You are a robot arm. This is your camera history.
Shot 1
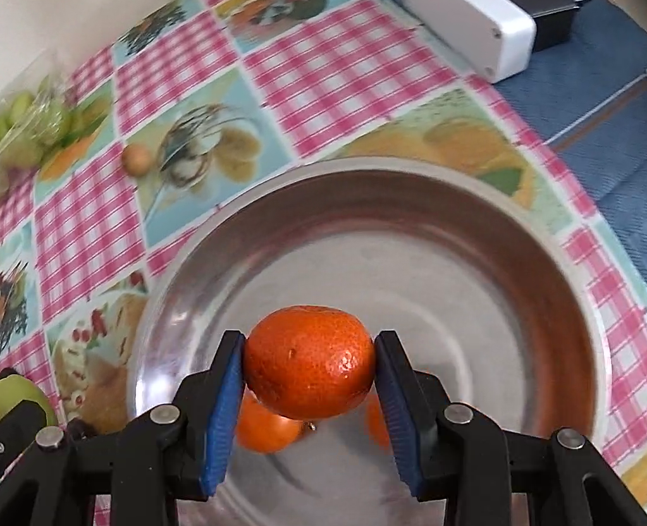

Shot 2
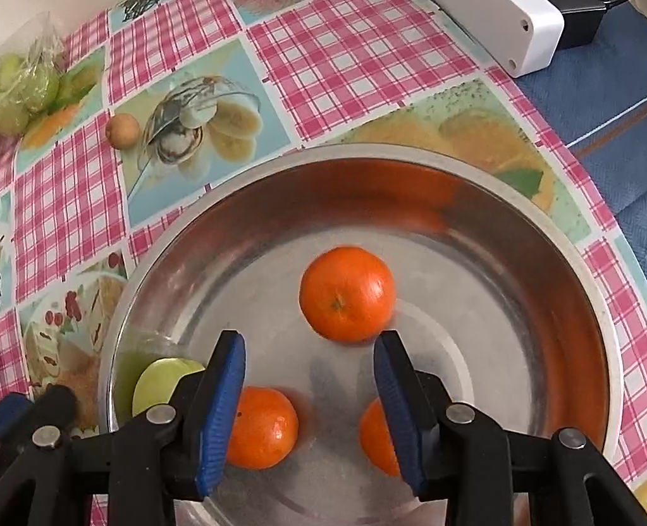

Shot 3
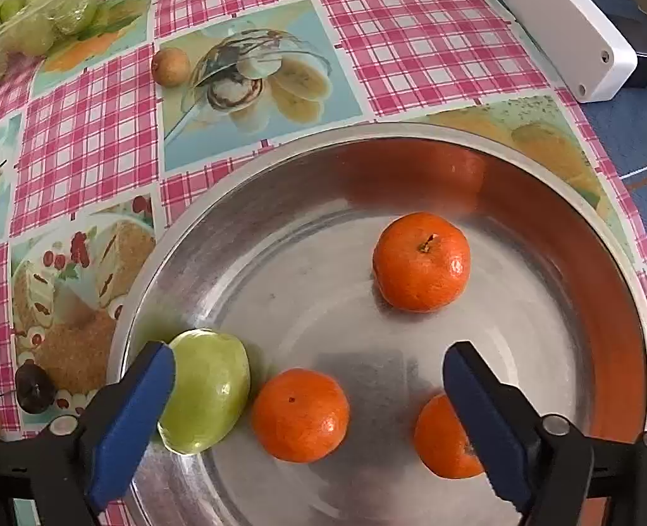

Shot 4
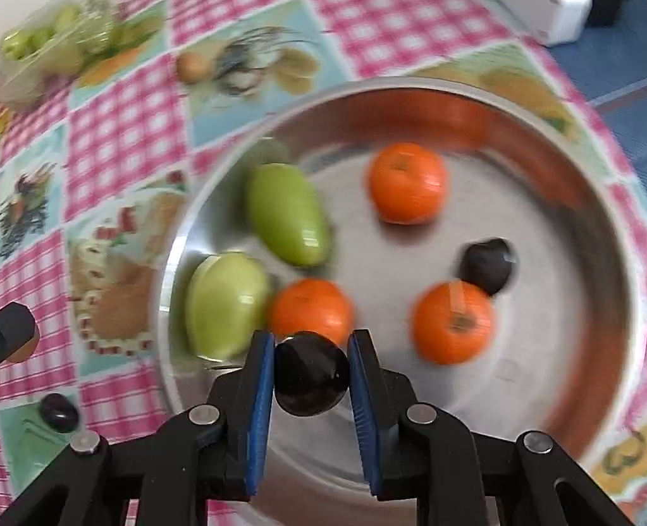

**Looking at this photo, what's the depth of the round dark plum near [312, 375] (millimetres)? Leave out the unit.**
112

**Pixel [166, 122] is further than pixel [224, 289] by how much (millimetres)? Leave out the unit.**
84

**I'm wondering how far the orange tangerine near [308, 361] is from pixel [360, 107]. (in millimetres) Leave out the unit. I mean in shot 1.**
189

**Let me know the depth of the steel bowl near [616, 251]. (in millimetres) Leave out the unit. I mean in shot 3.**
133

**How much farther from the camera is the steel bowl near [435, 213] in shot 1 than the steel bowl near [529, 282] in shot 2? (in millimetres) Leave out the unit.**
33

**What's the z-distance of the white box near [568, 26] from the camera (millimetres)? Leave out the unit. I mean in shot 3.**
174

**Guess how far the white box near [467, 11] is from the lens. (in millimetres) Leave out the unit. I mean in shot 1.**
197

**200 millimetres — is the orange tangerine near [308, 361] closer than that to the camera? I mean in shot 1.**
yes

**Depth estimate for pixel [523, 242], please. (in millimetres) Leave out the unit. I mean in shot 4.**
180

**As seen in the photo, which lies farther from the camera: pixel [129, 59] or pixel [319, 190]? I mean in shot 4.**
pixel [129, 59]

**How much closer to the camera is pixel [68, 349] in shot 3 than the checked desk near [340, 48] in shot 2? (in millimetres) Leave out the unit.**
56

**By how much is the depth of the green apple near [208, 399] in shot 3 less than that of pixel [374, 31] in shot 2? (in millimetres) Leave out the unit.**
96

